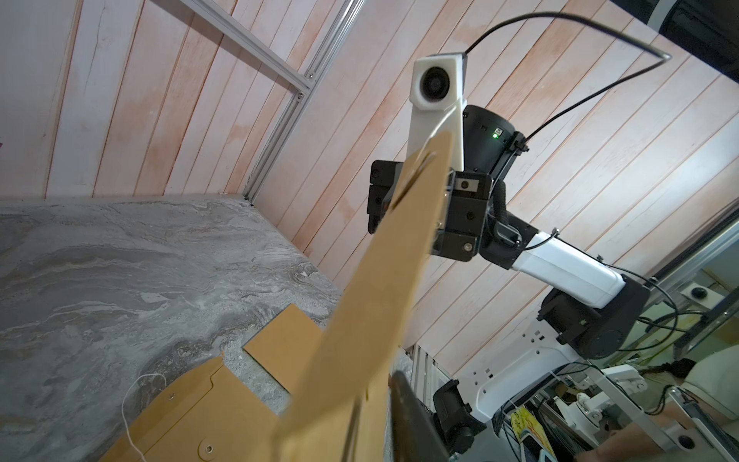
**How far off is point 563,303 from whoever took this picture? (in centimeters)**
About 41.2 centimeters

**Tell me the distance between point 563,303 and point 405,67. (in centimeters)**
About 65.5 centimeters

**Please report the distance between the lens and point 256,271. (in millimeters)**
About 599 millimeters

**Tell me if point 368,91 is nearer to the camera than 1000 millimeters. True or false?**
True

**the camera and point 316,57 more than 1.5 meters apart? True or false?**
False

